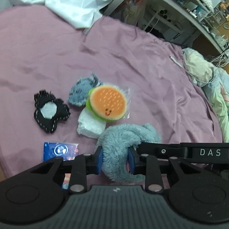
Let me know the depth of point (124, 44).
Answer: about 368 mm
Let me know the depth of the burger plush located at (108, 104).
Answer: about 182 mm
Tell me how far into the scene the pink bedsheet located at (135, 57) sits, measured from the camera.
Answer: about 367 mm
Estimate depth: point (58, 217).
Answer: about 36 mm
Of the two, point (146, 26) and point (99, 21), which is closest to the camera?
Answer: point (99, 21)
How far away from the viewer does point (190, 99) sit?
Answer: about 419 mm
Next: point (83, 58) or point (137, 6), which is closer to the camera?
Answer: point (83, 58)
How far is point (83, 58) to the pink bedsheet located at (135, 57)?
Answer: about 163 mm
